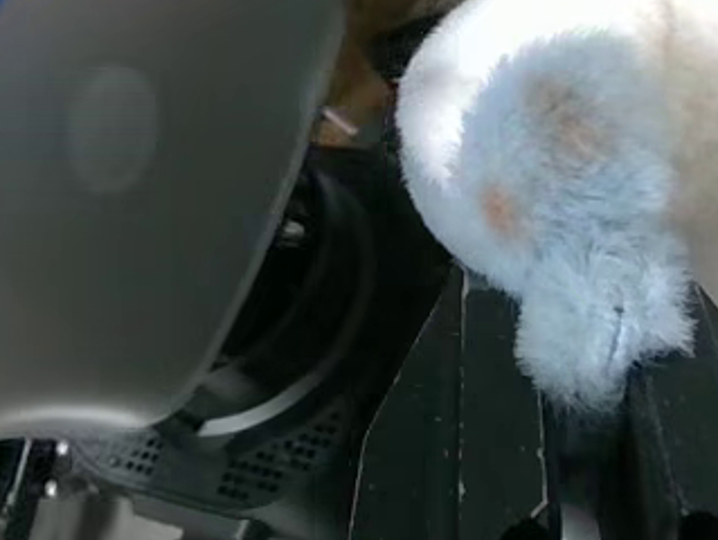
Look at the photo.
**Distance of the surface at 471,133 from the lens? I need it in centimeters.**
Maybe 7.8 centimeters.

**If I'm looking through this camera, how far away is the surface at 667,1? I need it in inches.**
The depth is 3.2 inches.

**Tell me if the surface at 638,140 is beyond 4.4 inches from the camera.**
nope

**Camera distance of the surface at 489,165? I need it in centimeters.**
Looks like 7.6 centimeters.

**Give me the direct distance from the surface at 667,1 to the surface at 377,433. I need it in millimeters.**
Just about 48 millimeters.

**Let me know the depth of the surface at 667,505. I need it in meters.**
Somewhere near 0.063 meters.

